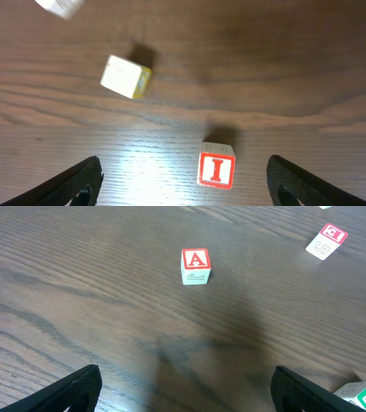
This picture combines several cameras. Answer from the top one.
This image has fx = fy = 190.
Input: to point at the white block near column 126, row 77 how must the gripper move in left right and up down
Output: 0.048 meters left; 0.024 meters up.
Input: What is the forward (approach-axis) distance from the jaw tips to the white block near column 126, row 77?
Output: About 0.085 meters.
